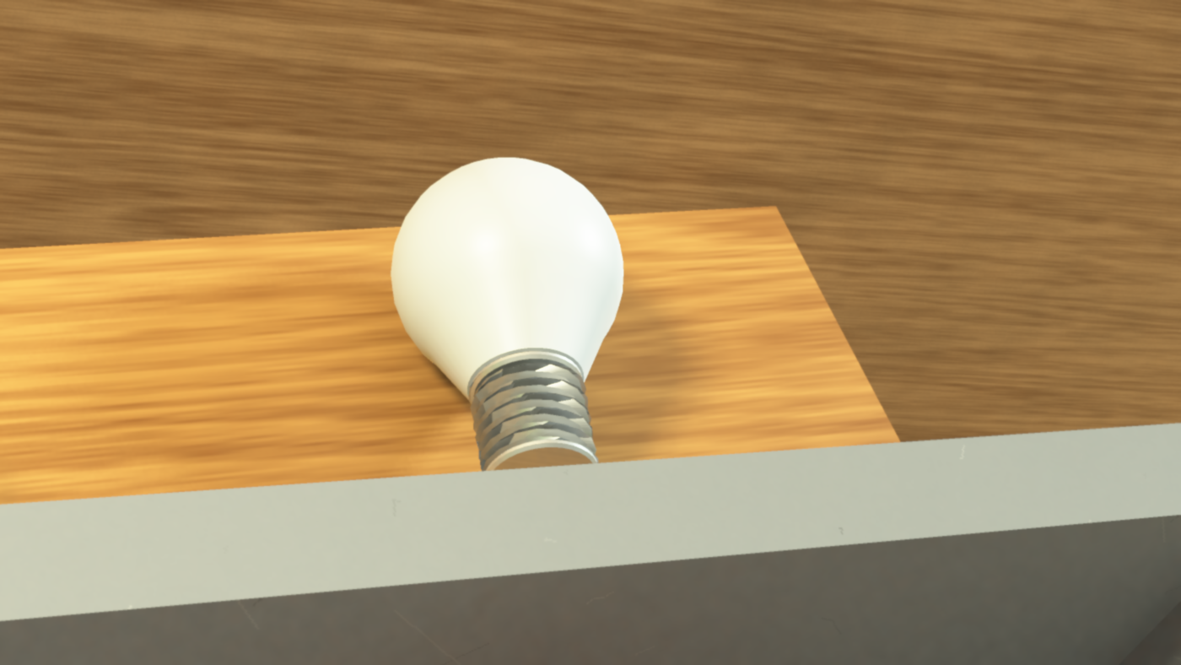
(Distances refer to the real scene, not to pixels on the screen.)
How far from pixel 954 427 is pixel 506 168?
0.67 meters

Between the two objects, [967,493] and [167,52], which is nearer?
[967,493]

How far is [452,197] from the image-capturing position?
44.7 cm

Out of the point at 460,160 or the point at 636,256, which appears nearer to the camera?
the point at 636,256

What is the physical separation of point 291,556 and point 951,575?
3.72 inches

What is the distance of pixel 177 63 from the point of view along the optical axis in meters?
0.83

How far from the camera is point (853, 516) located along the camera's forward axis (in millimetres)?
372

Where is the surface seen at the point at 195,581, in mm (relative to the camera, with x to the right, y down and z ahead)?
(-42, 26, 325)

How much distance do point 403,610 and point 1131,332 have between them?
766 millimetres

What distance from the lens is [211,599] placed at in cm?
32.5

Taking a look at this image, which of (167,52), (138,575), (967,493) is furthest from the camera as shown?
(167,52)

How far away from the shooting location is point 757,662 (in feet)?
1.27

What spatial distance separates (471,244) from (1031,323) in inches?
25.05

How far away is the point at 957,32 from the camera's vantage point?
0.91m

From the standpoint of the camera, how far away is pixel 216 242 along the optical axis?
462mm

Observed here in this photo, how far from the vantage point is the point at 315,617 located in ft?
1.10

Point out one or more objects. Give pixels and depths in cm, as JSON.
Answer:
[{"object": "bulb", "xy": [512, 303], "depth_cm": 44.0}]

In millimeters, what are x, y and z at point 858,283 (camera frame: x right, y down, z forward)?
(87, -16, 1007)
